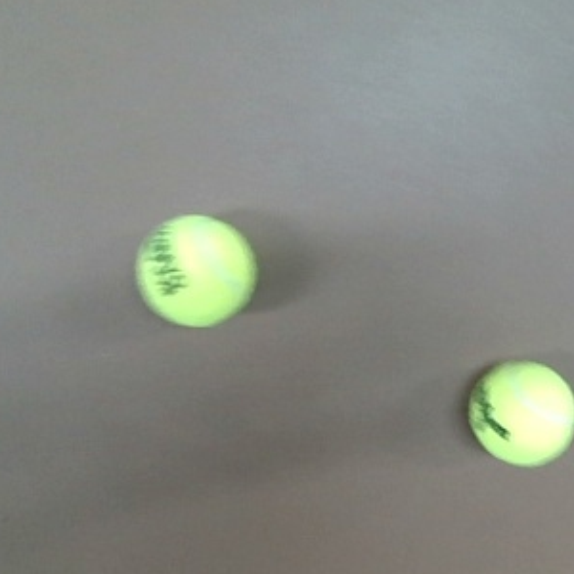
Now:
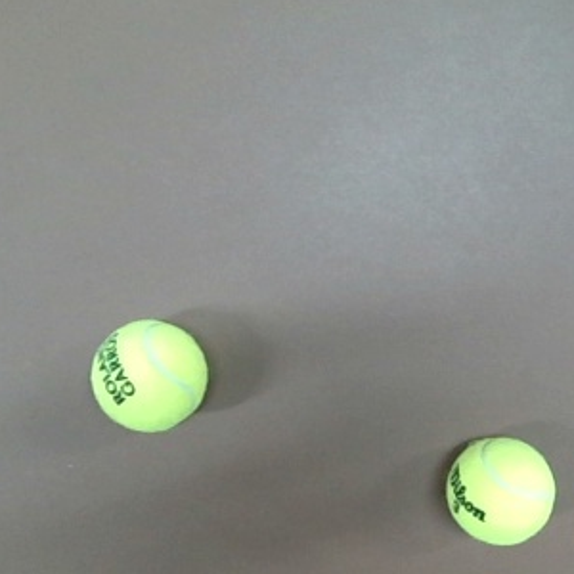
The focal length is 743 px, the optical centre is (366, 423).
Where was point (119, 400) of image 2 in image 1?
[165, 293]
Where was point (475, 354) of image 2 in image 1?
[512, 279]
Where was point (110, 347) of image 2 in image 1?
[158, 238]
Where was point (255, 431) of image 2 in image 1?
[291, 336]
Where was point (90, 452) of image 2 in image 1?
[128, 343]
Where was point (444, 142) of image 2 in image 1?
[505, 62]
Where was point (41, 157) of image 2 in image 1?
[100, 40]
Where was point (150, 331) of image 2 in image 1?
[201, 226]
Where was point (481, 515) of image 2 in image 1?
[505, 434]
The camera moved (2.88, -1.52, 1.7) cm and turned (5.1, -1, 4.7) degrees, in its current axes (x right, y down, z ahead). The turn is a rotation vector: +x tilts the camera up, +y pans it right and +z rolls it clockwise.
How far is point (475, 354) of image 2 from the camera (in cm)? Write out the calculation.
Match in image 1: (512, 279)
Lens distortion: small
With the camera's turn undone = (512, 279) rotated by (-5.1, 1, -4.7) degrees = (514, 334)
Shift in x = 514 − 475 = 39 px
Pixels from centre = 514 − 366 = 148 px
Depth = (focal length × move right − pixels from centre × move ahead) / shift = (743 × 2.88 − 148 × 1.7) / 39 = (2139.84 − 251.6) / 39 = 1888.24 / 39 = 48.4 cm
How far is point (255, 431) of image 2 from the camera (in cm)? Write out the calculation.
Match in image 1: (291, 336)
Lens distortion: small
With the camera's turn undone = (291, 336) rotated by (-5.1, 1, -4.7) degrees = (300, 408)
Shift in x = 300 − 255 = 45 px
Pixels from centre = 300 − 366 = -66 px
Depth = (focal length × move right − pixels from centre × move ahead) / shift = (743 × 2.88 − (-66) × 1.7) / 45 = (2139.84 − (-112.2)) / 45 = 2252.04 / 45 = 50.0 cm
